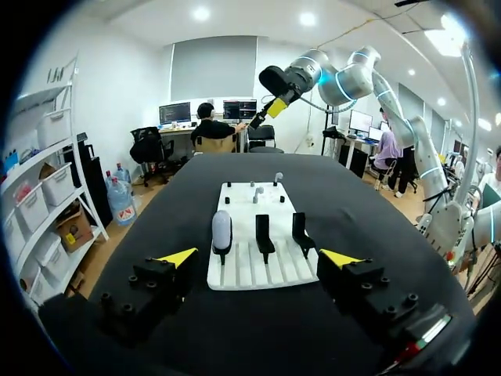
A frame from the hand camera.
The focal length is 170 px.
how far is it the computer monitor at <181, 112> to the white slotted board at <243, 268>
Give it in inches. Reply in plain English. The segment joining the computer monitor at <181, 112> and the white slotted board at <243, 268> has a length of 109.3 inches.
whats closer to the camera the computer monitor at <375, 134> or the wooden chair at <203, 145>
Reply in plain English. Measured from the camera, the closer of the computer monitor at <375, 134> and the wooden chair at <203, 145> is the wooden chair.
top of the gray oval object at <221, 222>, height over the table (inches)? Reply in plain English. Measured up from the table, the highest point of the gray oval object at <221, 222> is at 2.4 inches.
